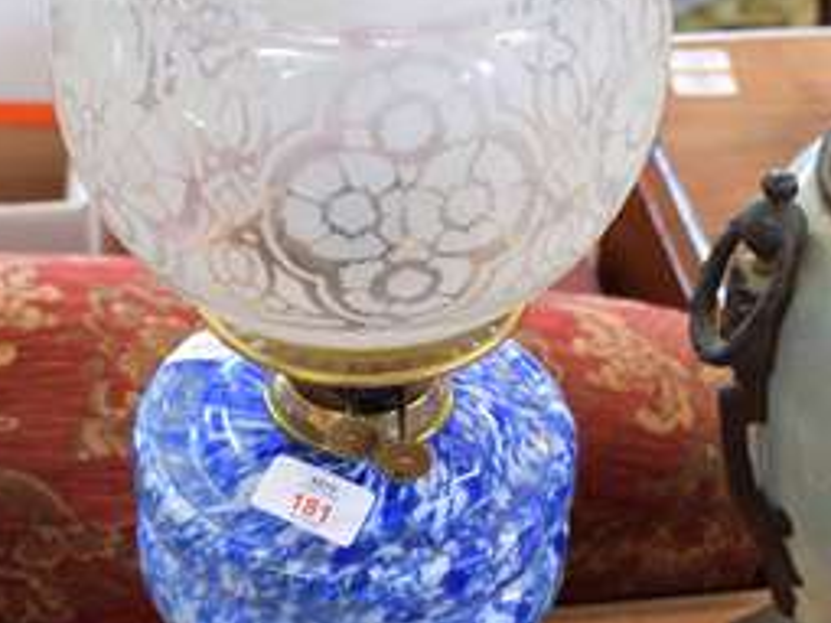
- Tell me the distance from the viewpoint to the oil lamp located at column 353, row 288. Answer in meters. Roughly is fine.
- approximately 1.04 m
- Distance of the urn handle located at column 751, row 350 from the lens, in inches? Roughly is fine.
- approximately 48 in
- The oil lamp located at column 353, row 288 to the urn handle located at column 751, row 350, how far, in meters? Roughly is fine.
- approximately 0.24 m
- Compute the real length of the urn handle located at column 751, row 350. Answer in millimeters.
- approximately 165 mm
